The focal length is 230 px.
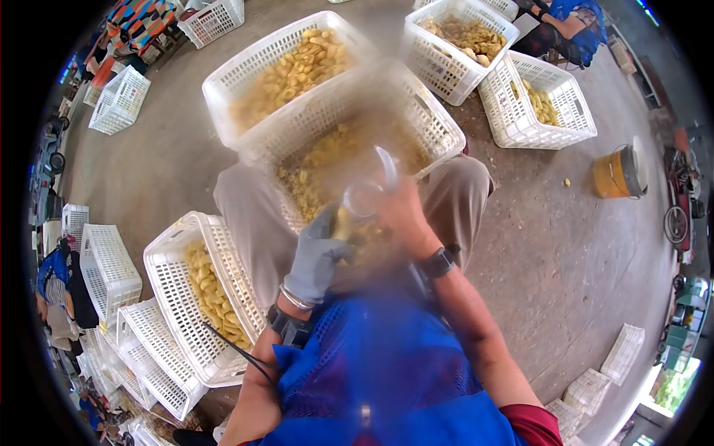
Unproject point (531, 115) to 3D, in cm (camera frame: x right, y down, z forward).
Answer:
(53.4, -40.0, 58.5)

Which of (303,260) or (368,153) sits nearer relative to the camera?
(303,260)

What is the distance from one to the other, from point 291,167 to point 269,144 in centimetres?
18.2

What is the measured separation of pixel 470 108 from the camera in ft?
2.737

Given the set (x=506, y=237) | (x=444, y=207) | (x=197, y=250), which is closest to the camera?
(x=444, y=207)

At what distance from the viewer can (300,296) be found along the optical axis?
297 millimetres

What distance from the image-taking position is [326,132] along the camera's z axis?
2.464 ft

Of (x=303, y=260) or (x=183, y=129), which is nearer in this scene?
(x=303, y=260)

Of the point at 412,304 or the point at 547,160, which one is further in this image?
the point at 547,160

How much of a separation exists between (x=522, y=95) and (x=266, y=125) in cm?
83.6

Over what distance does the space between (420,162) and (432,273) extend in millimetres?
583

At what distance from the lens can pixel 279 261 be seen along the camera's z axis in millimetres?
382

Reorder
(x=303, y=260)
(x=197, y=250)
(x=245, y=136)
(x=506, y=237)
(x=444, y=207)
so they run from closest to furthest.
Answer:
(x=303, y=260), (x=444, y=207), (x=245, y=136), (x=197, y=250), (x=506, y=237)

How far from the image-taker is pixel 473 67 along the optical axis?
57.3 cm

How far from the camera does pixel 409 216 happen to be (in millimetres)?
308

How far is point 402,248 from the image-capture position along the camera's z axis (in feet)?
1.065

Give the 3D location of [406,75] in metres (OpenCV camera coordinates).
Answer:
(0.083, -0.438, 0.536)

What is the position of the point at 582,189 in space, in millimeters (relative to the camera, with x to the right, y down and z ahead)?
(1264, -254, 960)

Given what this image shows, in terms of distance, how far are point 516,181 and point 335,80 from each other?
83.3 centimetres

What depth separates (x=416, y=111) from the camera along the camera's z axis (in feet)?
2.077

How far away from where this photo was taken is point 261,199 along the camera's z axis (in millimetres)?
361

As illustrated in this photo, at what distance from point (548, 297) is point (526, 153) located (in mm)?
737

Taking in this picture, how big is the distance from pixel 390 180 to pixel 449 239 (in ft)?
0.538
